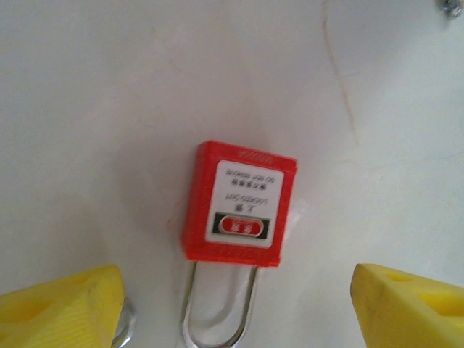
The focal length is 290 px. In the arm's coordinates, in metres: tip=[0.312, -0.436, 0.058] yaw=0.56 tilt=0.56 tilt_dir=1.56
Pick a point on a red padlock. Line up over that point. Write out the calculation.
Red padlock: at (239, 204)
Going straight down, the gripper lands at: (221, 263)
Error right in the image ≈ 0.007 m
Error up in the image ≈ 0.023 m
Image right, in the arm's axes = (cos(yaw), sin(yaw)) = (cos(0.56), sin(0.56)) = (0.847, 0.531)
Image up, in the arm's axes = (-sin(yaw), cos(yaw)) = (-0.531, 0.847)
Move = error right · image right + error up · image up = 0.007 · (0.847, 0.531) + 0.023 · (-0.531, 0.847) = (-0.006, 0.023) m
New position = tip + move = (0.312, -0.436) + (-0.006, 0.023) = (0.306, -0.413) m
Length of the move = √((-0.006)² + 0.023²) = 0.024 m
Lined up before moving (within 0.02 m)? 0.024 ≥ 0.02, so no
